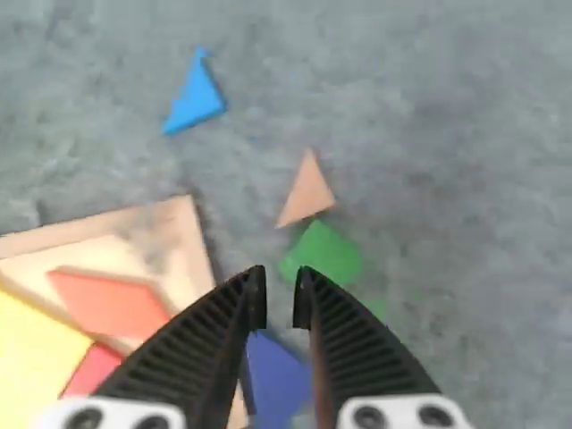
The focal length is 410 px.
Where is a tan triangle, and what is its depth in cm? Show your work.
Location: (306, 191)
Edges: (292, 187), (335, 204)
Apparent size = √((335 - 292)² + (204 - 187)²) = 46 px
True size ≈ 2.6 cm
Depth = focal length × true size / apparent size = 410 × 2.6 / 46 = 23.2 cm
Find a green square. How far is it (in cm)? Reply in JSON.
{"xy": [323, 253], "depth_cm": 22.1}
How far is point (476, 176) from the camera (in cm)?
24.8
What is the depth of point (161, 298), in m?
0.214
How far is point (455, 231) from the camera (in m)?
0.245
